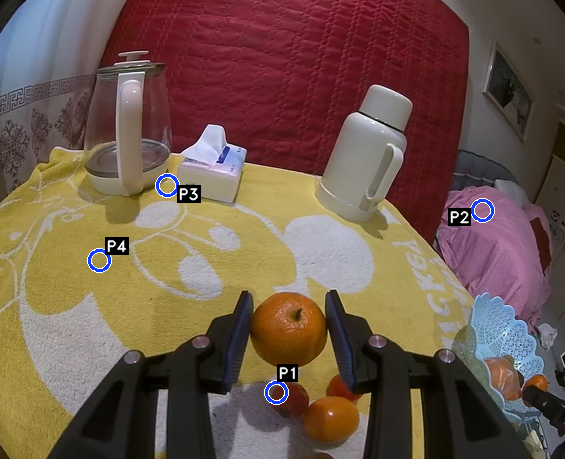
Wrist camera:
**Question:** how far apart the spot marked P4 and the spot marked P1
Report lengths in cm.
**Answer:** 21.4 cm

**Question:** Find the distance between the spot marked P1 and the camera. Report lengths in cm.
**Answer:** 13.9 cm

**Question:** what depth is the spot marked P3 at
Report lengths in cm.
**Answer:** 33.9 cm

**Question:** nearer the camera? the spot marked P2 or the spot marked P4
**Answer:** the spot marked P4

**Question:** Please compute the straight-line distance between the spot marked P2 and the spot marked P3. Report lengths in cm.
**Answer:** 160.3 cm

